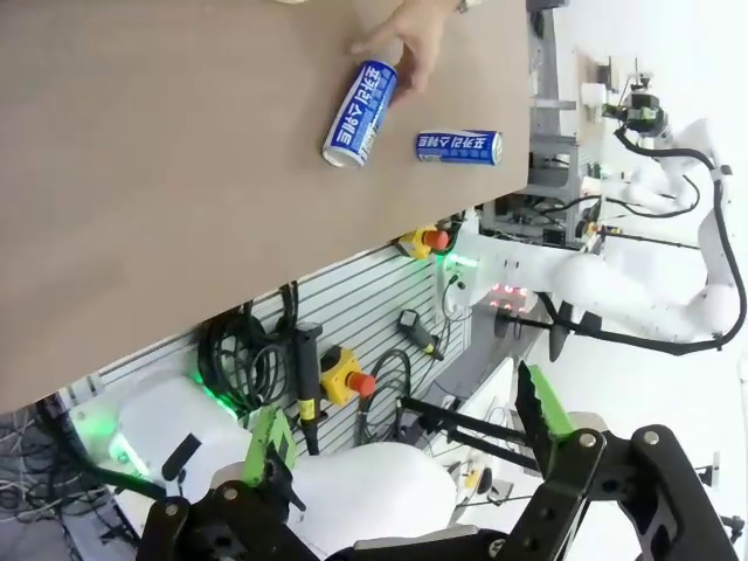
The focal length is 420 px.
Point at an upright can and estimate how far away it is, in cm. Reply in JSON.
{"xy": [459, 147], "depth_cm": 59.1}
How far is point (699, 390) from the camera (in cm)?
306.5
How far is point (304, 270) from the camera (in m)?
0.509
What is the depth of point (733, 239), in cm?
67.8
